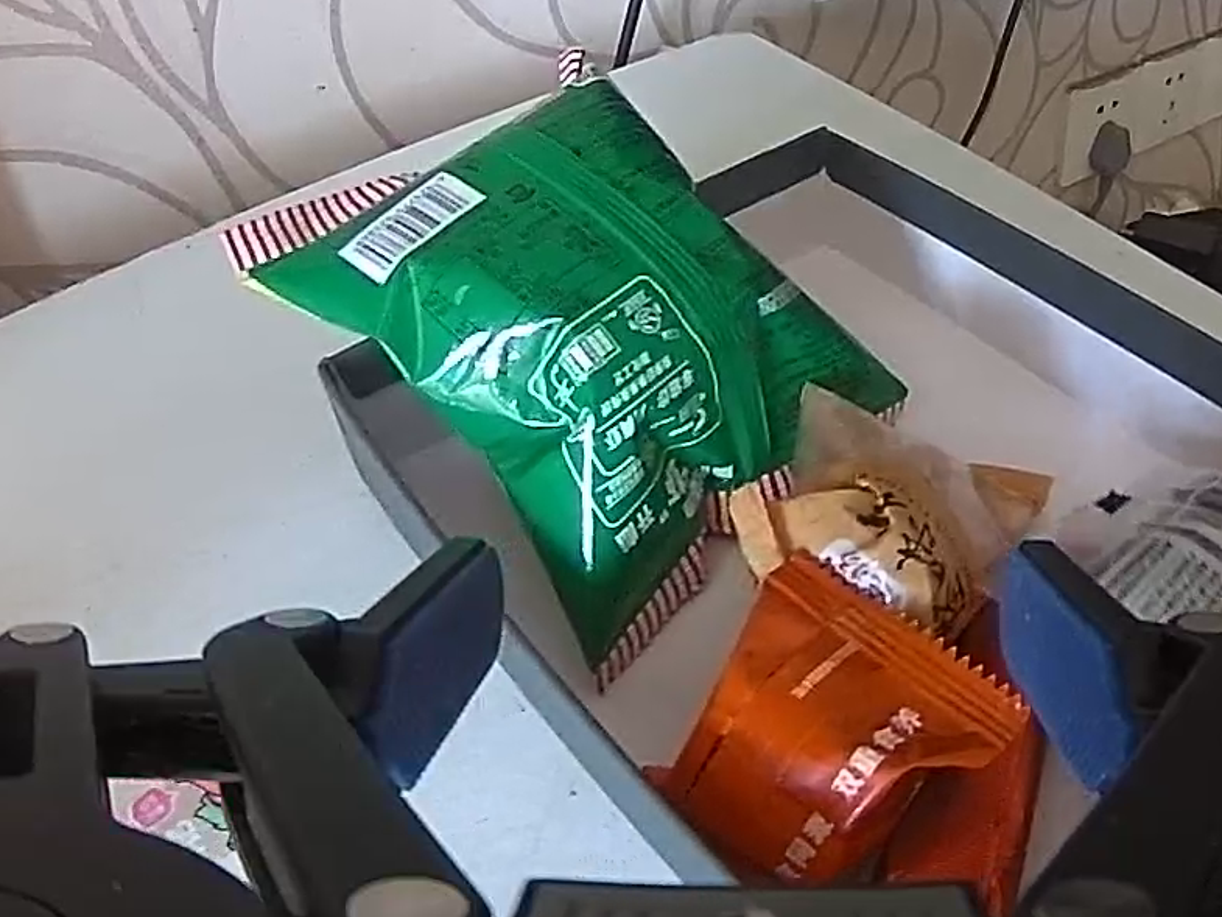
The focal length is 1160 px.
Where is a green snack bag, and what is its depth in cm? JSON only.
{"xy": [553, 288], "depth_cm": 23.9}
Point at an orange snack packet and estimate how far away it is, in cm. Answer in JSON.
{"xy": [838, 702], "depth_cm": 19.5}
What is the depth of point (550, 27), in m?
0.593
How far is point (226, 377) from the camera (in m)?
0.339
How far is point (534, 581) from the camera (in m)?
0.252
